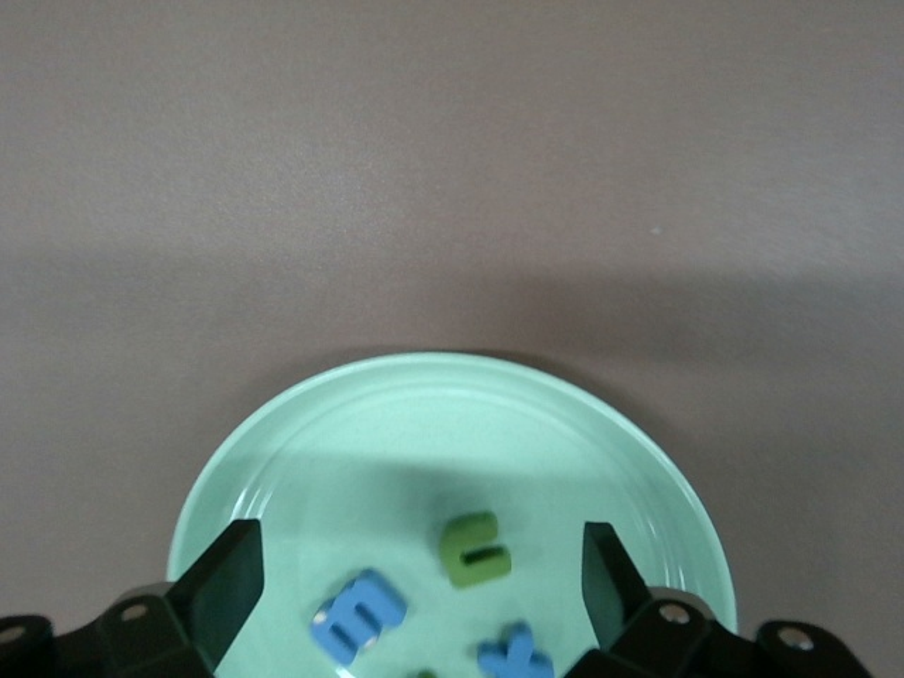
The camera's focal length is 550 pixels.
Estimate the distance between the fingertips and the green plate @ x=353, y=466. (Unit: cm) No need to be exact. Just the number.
5
